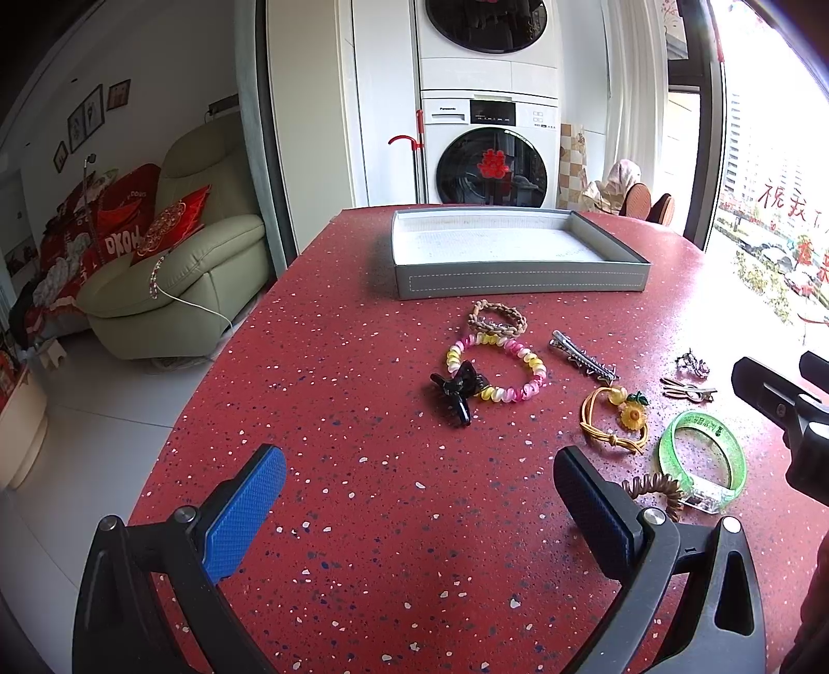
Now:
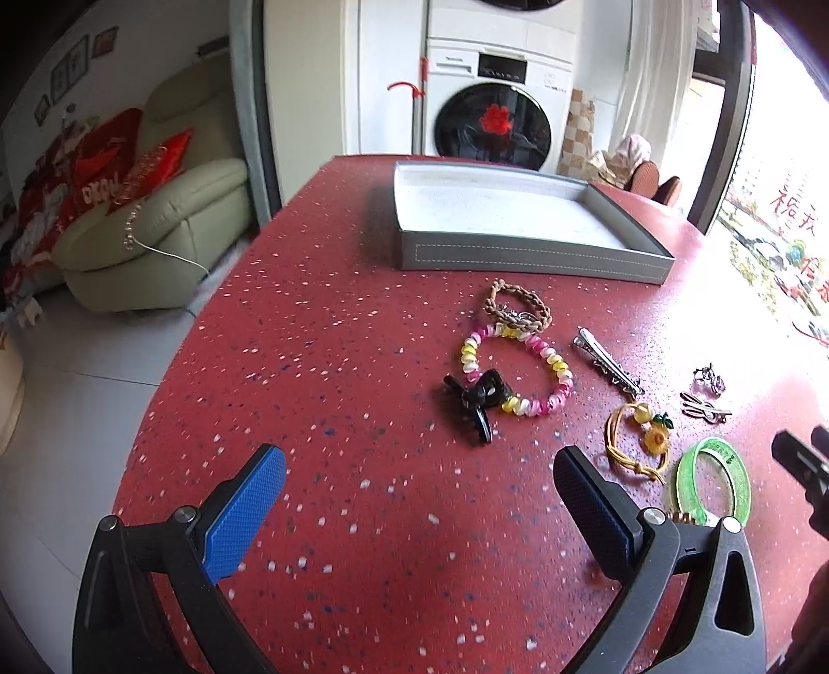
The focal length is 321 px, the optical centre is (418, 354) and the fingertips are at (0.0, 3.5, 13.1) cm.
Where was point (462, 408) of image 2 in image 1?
[446, 397]
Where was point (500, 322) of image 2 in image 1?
[480, 331]
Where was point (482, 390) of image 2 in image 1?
[460, 380]
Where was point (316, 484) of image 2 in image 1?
[323, 463]
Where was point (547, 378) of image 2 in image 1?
[525, 374]
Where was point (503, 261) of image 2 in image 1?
[486, 284]
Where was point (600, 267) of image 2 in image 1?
[579, 281]
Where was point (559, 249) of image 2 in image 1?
[539, 269]
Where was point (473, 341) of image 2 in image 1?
[457, 347]
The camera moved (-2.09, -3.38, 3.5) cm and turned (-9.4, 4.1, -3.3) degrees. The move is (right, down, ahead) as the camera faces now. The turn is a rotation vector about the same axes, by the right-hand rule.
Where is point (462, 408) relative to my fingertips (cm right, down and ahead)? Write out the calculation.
Match in image 1: (446, 397)
Lens distortion: small
Without the rotation = (446, 397) rotated by (9.4, -4.1, 3.3) degrees = (422, 345)
Disparity in y = 345 - 408 = -63 px
Pixels from centre = 345 - 354 = -9 px
Depth = (focal length * move down - pixels from centre * move ahead) / disparity = (321 * (-3.38) - (-9) * 3.5) / (-63) = (-1084.98 - (-31.5)) / (-63) = -1053.48 / (-63) = 16.7 cm
Right of the camera = (x - centre x) * depth / focal length = (462 - 418) * 16.7 / 321 = 2.3 cm
Down from the camera = (y - centre y) * depth / focal length = (408 - 354) * 16.7 / 321 = 2.8 cm
From the fingertips = (right, down, depth) - fingertips = (2.3, 2.8, 16.7) - (0.0, 3.5, 13.1) = (2.3, -0.7, 3.6) cm
Would the fingertips close on that exact spot? no
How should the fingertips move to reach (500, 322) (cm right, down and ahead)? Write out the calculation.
Match in image 1: (480, 331)
Lens distortion: small
Without the rotation = (480, 331) rotated by (9.4, -4.1, 3.3) degrees = (460, 281)
Disparity in y = 281 - 322 = -41 px
Pixels from centre = 281 - 354 = -73 px
Depth = (focal length * move down - pixels from centre * move ahead) / disparity = (321 * (-3.38) - (-73) * 3.5) / (-41) = (-1084.98 - (-255.5)) / (-41) = -829.48 / (-41) = 20.2 cm
Right of the camera: about 5.3 cm
Down from the camera: about -2.1 cm
From the fingertips = (right, down, depth) - fingertips = (5.3, -2.1, 20.2) - (0.0, 3.5, 13.1) = (5.3, -5.6, 7.1) cm
Would the fingertips close on that exact spot? no
